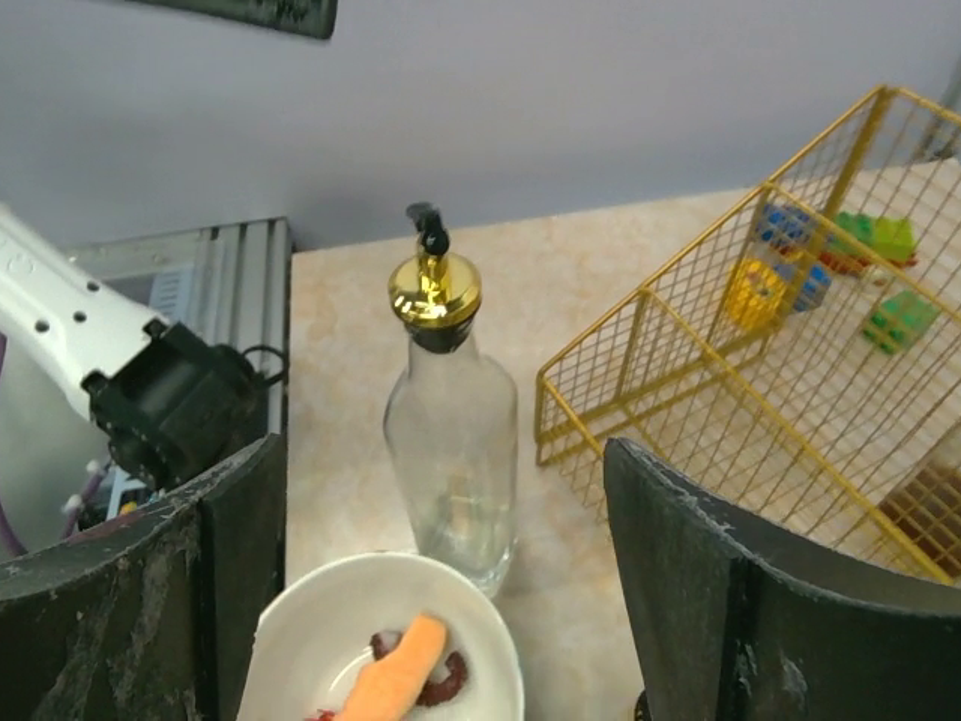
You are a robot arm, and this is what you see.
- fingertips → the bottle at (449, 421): 13.8 centimetres
